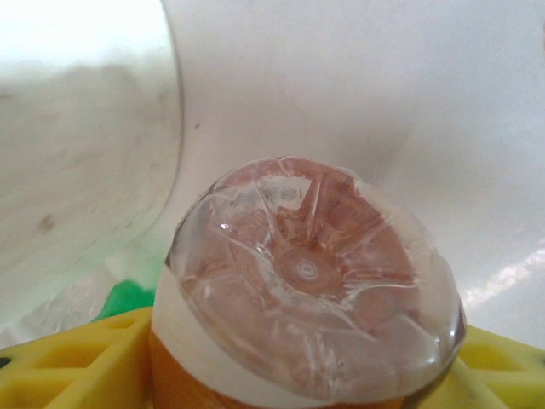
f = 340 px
**How much further from the camera does point x=479, y=127 appear to be than point x=308, y=337?**
4.4cm

**If I'm looking through this camera, how far away is point x=352, y=245?**
7.8cm

**Which of these is closer to the viewer: point x=355, y=319 or point x=459, y=35?**
point x=355, y=319

**Find the depth of point x=190, y=317.**
6.1cm

